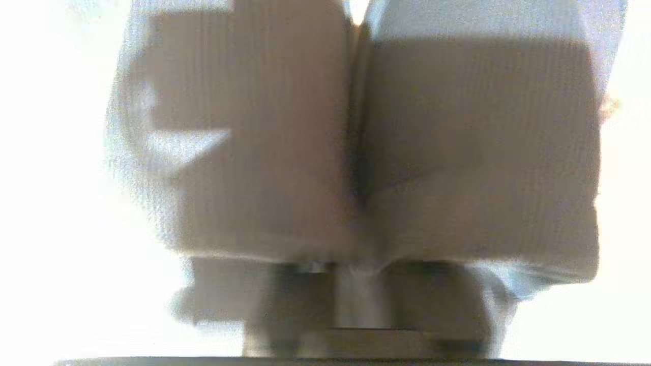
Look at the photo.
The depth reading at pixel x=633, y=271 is 0.161 metres.
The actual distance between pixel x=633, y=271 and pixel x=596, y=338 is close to 0.038 metres.
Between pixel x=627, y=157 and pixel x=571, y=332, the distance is 0.089 metres.
